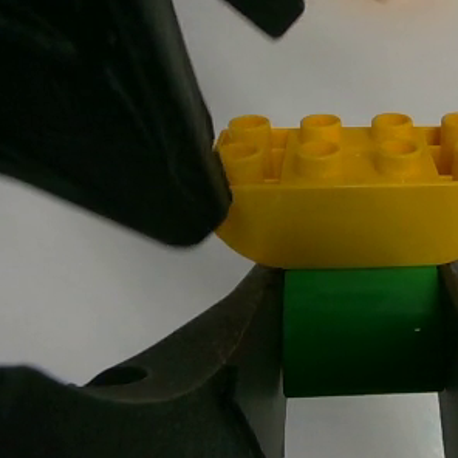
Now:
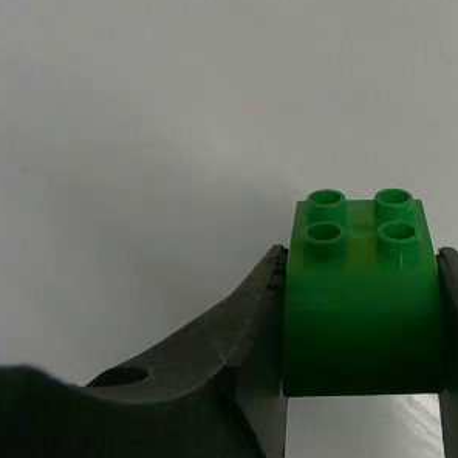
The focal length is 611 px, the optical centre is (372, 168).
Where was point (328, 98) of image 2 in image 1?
hidden
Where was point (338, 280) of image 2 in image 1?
moved
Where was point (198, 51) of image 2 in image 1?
hidden
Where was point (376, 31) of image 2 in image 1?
hidden
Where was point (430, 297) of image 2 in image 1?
on the gripper
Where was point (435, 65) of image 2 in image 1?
out of view
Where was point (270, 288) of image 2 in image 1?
on the gripper
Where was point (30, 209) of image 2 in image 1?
hidden
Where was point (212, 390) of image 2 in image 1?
on the gripper
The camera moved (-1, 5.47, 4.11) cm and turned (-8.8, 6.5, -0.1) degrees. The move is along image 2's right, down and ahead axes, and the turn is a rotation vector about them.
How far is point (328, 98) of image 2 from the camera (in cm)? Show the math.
In image 1: hidden, so can't triangulate
Depth by eye ≈ 26.3 cm
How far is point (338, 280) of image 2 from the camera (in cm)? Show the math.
In image 1: it moved, so can't triangulate
Depth by eye ≈ 12.2 cm
